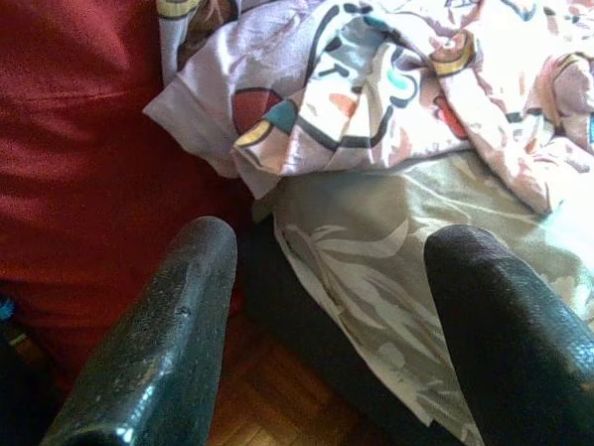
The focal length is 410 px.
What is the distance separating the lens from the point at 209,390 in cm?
7.3

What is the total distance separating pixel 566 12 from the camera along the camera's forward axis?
0.557 m

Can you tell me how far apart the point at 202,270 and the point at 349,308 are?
42.3 centimetres

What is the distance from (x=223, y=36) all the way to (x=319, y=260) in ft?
0.893

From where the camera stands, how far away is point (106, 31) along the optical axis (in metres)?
0.383

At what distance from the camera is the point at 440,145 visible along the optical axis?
395 mm

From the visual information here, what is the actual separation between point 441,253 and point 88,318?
601mm

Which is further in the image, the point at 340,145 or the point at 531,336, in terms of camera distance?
the point at 340,145

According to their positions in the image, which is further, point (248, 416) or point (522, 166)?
point (248, 416)

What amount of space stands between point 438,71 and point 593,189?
192mm

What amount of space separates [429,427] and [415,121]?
0.359m

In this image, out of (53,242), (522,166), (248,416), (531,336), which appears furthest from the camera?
(248,416)

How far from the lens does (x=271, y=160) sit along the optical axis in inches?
14.76

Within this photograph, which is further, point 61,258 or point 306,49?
point 61,258

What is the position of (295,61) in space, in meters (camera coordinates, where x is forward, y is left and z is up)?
(0.421, 0.002, 0.170)

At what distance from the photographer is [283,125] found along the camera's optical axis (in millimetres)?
390

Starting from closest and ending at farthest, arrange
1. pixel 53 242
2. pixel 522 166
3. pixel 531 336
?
pixel 531 336
pixel 522 166
pixel 53 242

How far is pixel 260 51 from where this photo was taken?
420mm

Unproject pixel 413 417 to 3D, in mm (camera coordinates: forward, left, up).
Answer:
(491, -143, -239)

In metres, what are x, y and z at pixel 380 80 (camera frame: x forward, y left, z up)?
(0.396, -0.083, 0.141)

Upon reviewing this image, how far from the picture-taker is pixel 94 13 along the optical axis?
366 millimetres

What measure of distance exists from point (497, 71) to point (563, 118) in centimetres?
8.7

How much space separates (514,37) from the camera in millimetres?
474
